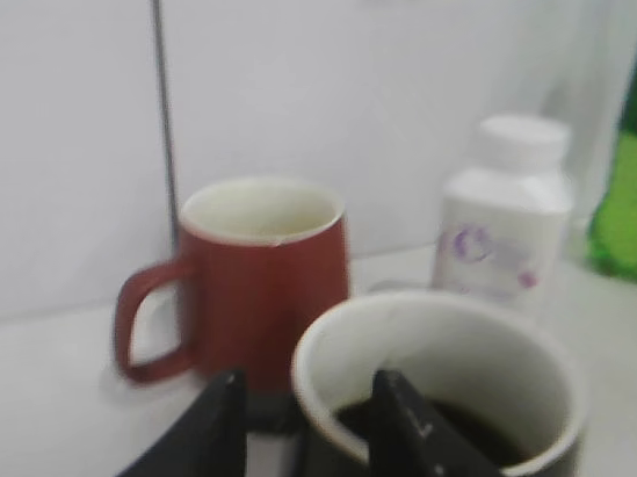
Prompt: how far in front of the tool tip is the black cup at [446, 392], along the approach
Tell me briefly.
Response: 0.076 m ahead.

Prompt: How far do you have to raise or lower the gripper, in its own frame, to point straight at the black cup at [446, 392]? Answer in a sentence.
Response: Move the gripper 0.043 m down.

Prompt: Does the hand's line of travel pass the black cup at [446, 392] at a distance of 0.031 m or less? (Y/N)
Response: N

